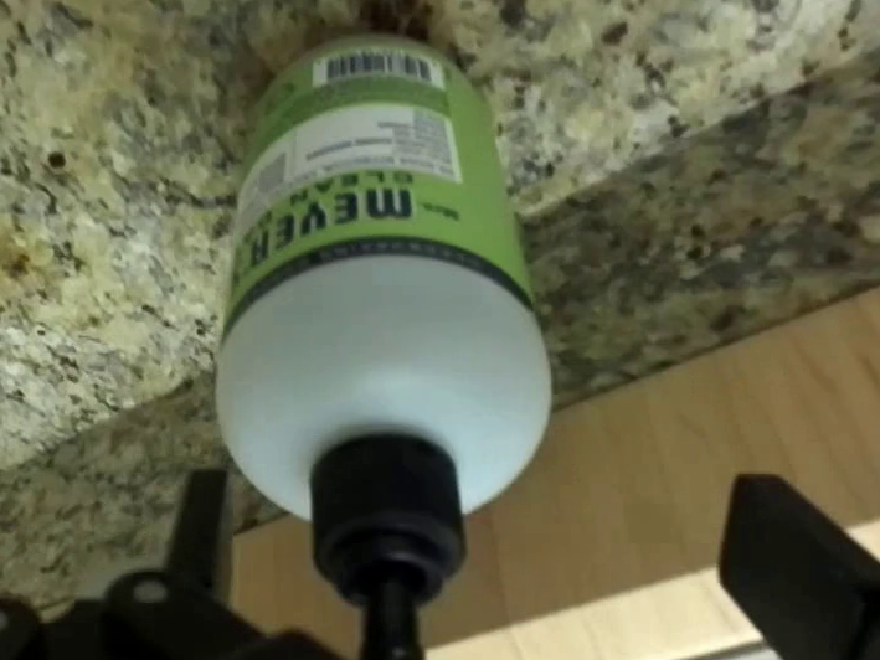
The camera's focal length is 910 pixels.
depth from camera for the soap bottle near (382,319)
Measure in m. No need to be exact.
It's about 0.16 metres away.
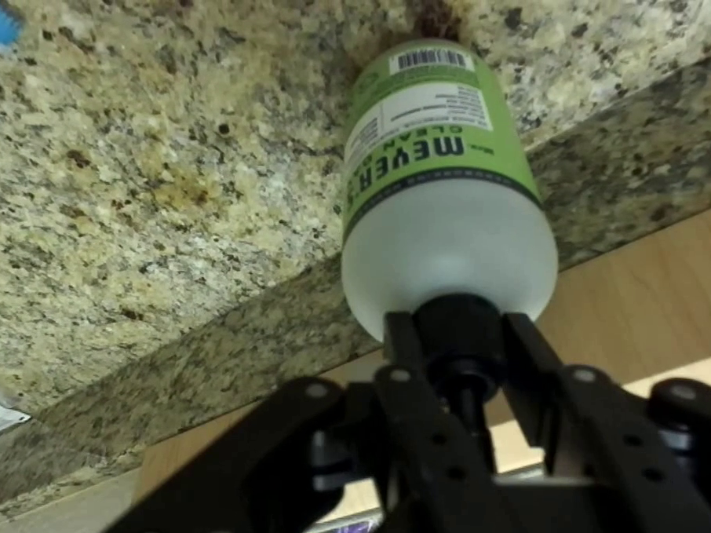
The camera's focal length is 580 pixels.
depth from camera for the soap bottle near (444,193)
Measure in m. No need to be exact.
It's about 0.16 metres away.
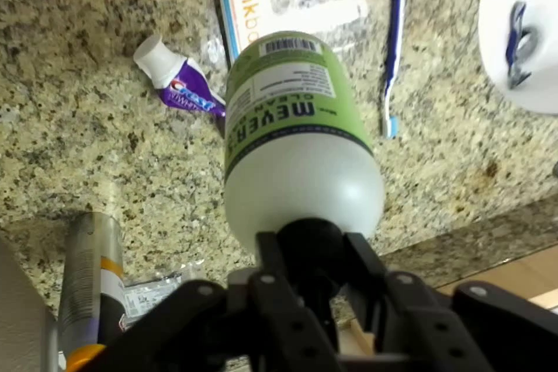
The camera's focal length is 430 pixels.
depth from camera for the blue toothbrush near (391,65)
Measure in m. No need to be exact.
It's about 0.42 metres away.
